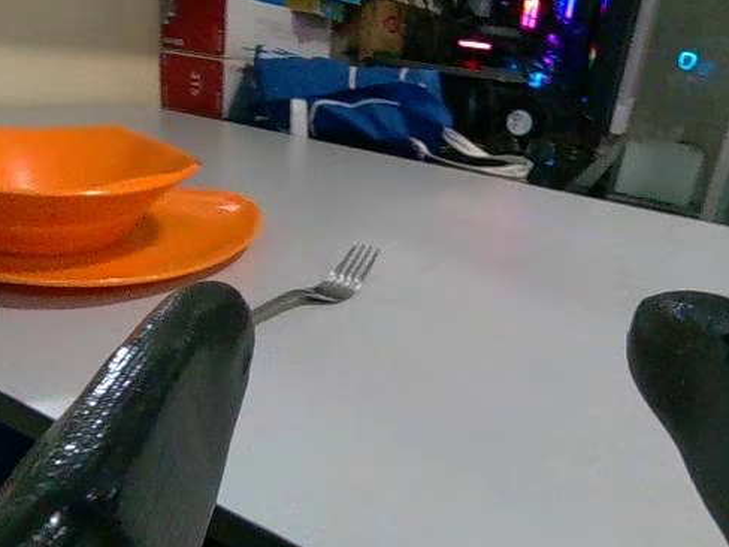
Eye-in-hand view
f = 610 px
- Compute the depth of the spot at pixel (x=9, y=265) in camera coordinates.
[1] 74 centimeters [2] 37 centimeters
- [2] 37 centimeters
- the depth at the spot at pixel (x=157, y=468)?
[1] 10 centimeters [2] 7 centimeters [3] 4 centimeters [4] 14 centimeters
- [2] 7 centimeters
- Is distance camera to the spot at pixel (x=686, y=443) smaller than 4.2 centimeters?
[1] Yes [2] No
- [2] No
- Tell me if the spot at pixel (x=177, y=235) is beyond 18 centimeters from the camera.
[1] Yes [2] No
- [1] Yes
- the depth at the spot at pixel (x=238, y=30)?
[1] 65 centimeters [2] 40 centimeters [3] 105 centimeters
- [3] 105 centimeters
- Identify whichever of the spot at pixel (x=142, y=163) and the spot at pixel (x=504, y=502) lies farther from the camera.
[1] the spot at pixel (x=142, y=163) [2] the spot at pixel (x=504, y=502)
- [1] the spot at pixel (x=142, y=163)
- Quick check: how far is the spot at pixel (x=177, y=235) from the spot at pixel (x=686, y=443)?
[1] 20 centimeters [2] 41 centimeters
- [2] 41 centimeters
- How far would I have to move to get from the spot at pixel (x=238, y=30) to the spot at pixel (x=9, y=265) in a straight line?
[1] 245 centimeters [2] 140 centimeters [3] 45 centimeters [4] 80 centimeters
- [4] 80 centimeters
